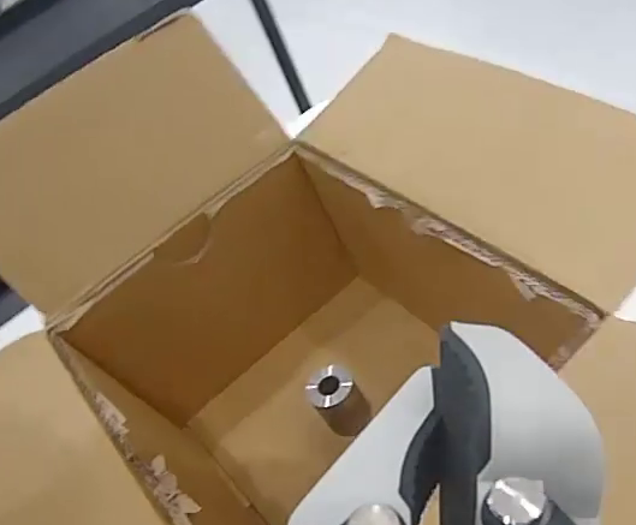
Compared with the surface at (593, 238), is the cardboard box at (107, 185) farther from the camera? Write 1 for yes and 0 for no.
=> 1
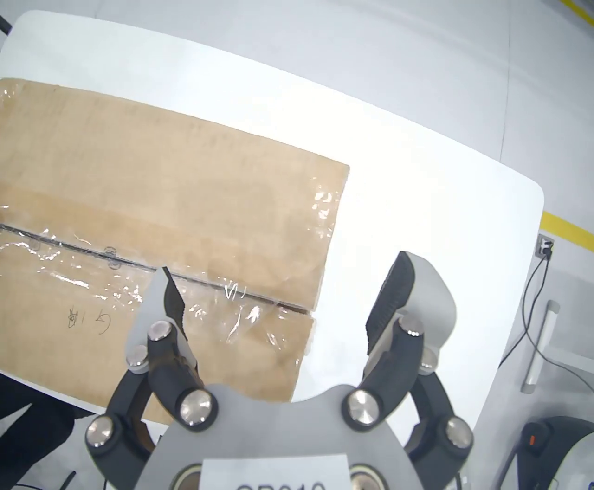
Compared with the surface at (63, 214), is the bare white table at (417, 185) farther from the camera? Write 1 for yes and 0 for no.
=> 1
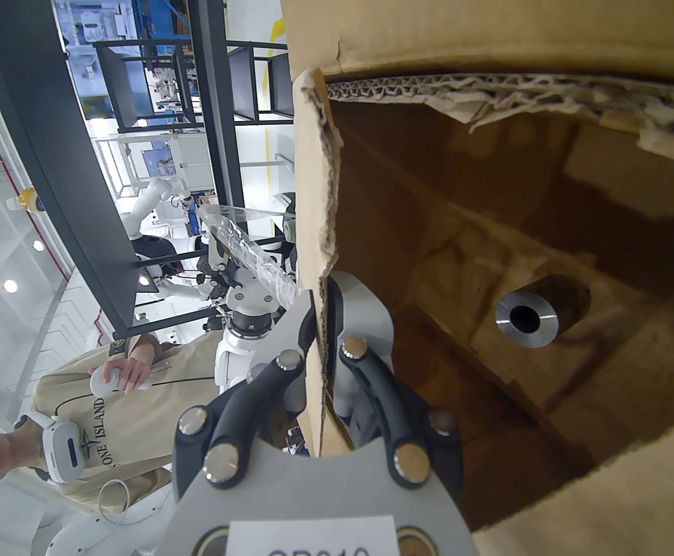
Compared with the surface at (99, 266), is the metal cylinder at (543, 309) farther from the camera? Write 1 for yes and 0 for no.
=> 0
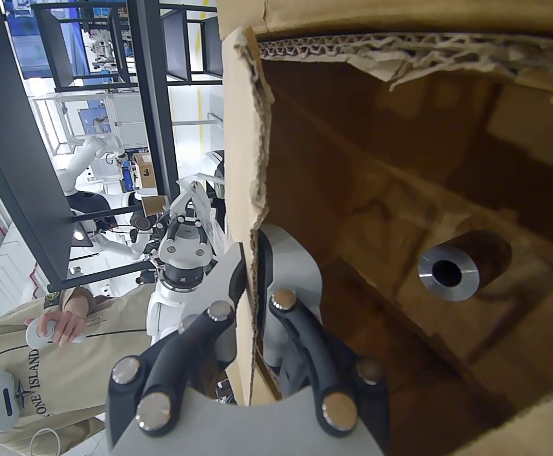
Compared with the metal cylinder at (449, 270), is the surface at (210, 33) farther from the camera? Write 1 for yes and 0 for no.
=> 1
